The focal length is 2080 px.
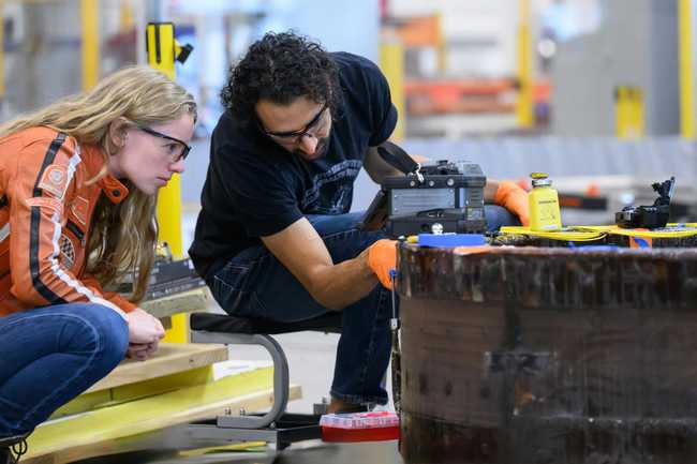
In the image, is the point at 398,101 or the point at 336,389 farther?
the point at 398,101

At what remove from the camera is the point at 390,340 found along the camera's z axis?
18.2 feet

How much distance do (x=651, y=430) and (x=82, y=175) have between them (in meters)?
1.49

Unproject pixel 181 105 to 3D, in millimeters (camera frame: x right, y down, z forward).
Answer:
(-394, -299, 4907)

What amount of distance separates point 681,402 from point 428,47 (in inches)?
1695

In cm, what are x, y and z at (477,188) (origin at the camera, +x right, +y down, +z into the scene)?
(29, -10, 473)

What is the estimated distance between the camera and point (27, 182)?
4340 millimetres

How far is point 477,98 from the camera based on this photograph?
44.2 m

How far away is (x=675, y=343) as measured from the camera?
3.79 m

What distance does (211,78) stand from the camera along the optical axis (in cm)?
2348

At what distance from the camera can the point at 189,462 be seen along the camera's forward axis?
18.1 feet

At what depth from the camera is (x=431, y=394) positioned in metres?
4.12

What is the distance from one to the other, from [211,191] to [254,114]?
47 cm

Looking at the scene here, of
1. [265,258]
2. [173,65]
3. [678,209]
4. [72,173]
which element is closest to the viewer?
[72,173]

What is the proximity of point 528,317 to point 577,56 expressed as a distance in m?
23.3

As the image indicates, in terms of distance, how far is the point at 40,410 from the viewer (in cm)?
441

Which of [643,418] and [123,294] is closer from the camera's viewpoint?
[643,418]

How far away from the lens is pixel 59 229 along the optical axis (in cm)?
438

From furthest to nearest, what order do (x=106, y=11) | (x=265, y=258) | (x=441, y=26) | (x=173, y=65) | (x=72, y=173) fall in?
(x=441, y=26), (x=106, y=11), (x=173, y=65), (x=265, y=258), (x=72, y=173)

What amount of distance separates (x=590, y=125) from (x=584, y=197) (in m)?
15.3

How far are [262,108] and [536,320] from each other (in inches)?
54.1

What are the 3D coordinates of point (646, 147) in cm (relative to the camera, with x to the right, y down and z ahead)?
(273, -78, 1904)

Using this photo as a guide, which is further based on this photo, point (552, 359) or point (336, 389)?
point (336, 389)
